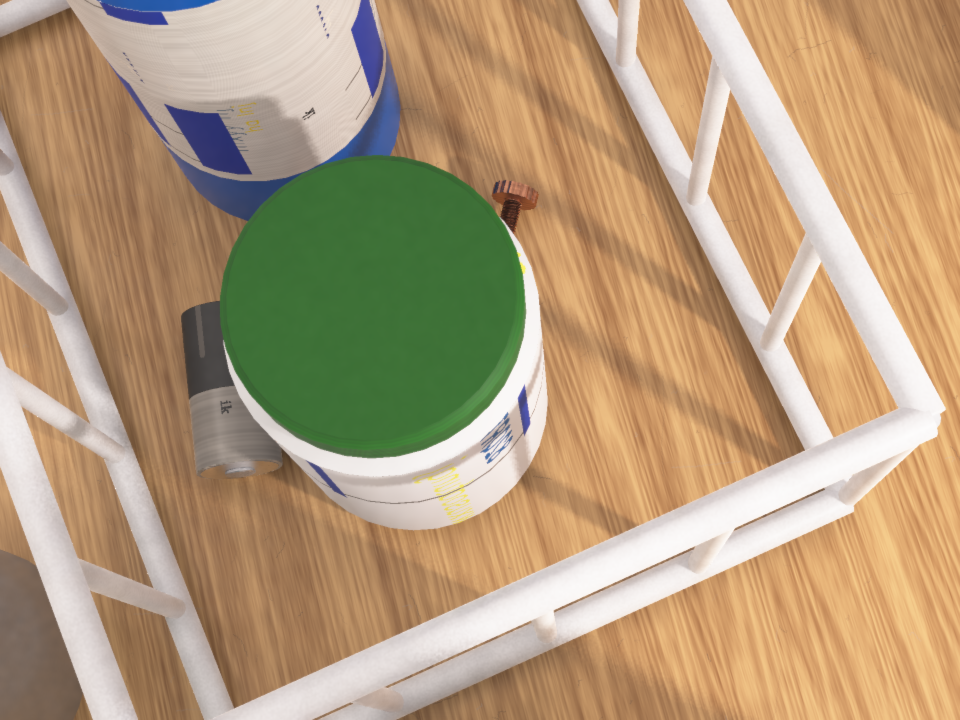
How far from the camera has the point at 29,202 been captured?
506mm

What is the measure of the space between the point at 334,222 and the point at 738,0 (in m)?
0.200

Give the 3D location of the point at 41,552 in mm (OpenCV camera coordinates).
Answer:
(-100, 44, 362)

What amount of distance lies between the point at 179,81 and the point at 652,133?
162 mm

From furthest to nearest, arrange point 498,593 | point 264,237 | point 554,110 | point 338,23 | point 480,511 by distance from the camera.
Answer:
point 554,110
point 480,511
point 338,23
point 264,237
point 498,593

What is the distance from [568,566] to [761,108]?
118 mm

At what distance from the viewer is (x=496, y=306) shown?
14.73 inches

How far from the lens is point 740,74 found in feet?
1.247

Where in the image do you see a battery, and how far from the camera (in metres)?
[220, 405], 0.469 metres

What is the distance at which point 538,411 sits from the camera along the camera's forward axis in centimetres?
44.5

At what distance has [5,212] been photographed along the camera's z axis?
516 mm

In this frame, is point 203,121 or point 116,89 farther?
point 116,89

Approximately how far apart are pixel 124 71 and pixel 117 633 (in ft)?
0.567

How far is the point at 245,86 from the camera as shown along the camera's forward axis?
40.7 cm

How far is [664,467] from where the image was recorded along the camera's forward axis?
0.482 meters

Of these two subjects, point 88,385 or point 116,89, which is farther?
point 116,89

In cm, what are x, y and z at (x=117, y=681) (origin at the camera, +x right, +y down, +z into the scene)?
(-8.1, 7.2, 35.5)

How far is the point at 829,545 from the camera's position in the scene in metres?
0.474
